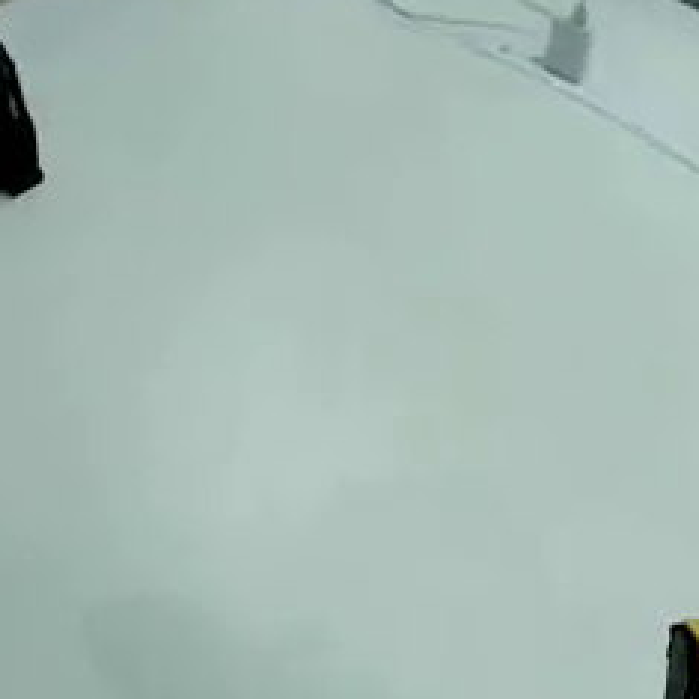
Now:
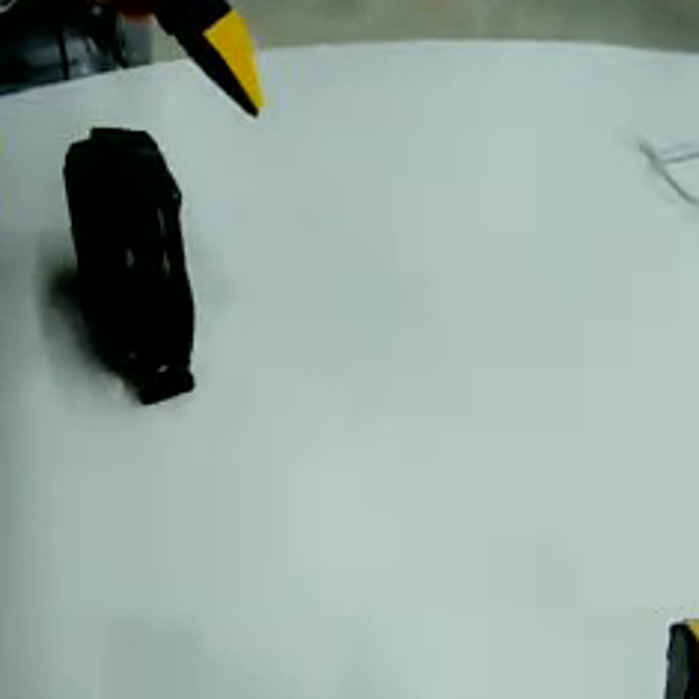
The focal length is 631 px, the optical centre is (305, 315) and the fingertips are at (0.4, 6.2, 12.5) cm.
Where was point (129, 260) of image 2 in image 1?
out of view
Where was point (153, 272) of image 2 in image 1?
[2, 109]
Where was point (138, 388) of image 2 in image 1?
[9, 190]
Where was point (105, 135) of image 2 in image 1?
out of view
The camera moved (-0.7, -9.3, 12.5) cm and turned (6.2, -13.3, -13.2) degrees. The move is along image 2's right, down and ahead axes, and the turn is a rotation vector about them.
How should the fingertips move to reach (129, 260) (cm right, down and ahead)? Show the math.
In image 1: out of view, so can't triangulate
Depth by eye ≈ 23.8 cm
Right of the camera ≈ -6.8 cm
Down from the camera ≈ -2.1 cm
Offset = (right, down, depth) - fingertips = (-6.8, -2.1, 23.8) - (0.4, 6.2, 12.5) = (-7.2, -8.3, 11.3) cm
Would the fingertips close on that exact spot? no
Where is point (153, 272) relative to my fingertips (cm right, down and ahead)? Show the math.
In image 1: (2, 109)
Lens distortion: too large to triangulate
Depth by eye ≈ 24.1 cm
Right of the camera = (x - centre x) · depth / focal length = (153 - 305) · 24.1 / 631 = -5.8 cm
Down from the camera = (y - centre y) · depth / focal length = (272 - 315) · 24.1 / 631 = -1.6 cm
Offset = (right, down, depth) - fingertips = (-5.8, -1.6, 24.1) - (0.4, 6.2, 12.5) = (-6.2, -7.8, 11.6) cm
Would the fingertips close on that exact spot? no
